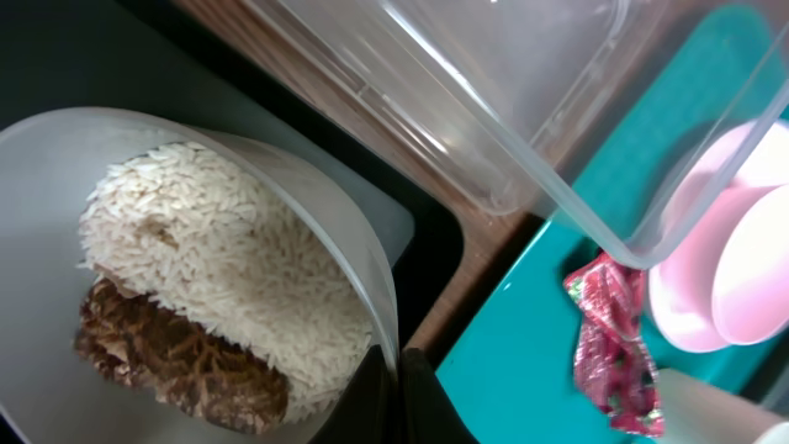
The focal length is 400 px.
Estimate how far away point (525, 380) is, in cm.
29.5
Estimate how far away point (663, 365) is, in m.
0.348
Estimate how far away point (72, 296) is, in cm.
10.6
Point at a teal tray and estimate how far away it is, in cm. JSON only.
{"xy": [506, 370], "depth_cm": 28.6}
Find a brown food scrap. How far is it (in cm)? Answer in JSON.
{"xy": [149, 349], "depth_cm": 10.9}
